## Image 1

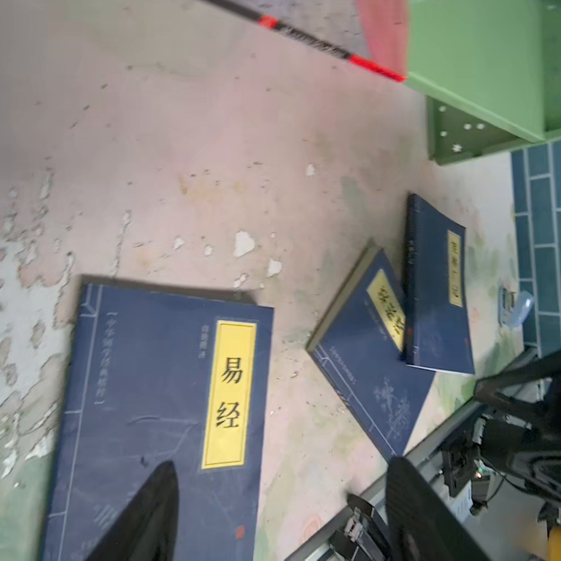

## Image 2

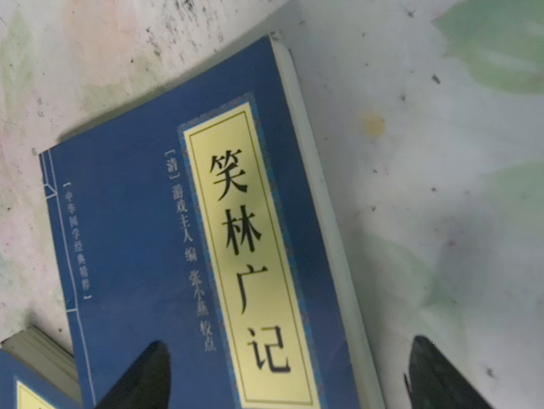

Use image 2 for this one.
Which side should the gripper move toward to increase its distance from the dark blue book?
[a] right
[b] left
a
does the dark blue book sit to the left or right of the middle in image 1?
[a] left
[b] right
a
